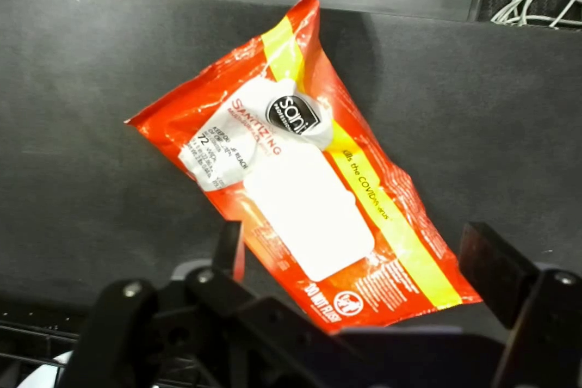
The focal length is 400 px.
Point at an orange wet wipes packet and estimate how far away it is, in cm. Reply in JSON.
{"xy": [268, 235], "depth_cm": 32.3}
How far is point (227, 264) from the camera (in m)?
0.123
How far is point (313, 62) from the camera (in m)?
0.284
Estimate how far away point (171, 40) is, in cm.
30.6
